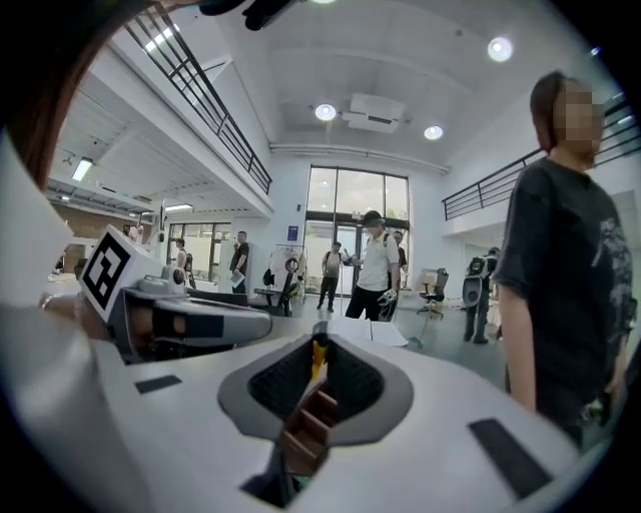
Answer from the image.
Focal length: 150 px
The spot at pixel (213,334) and the spot at pixel (195,206) differ in depth, and the closer of them is the spot at pixel (213,334).
The depth of the spot at pixel (423,220) is 4.26 meters.
The distance of the spot at pixel (354,222) from the spot at pixel (343,305) is about 2.38 meters.
A string stretched from the spot at pixel (348,183) to the spot at pixel (315,251) would measure 2.38 meters.
The spot at pixel (354,222) is at a depth of 4.40 meters.
From where the picture was taken, the spot at pixel (348,183) is about 4.46 meters away.
The distance from the camera to the spot at pixel (315,251) comes out to 4.38 meters.
The camera sees the spot at pixel (343,305) at a depth of 3.84 meters.
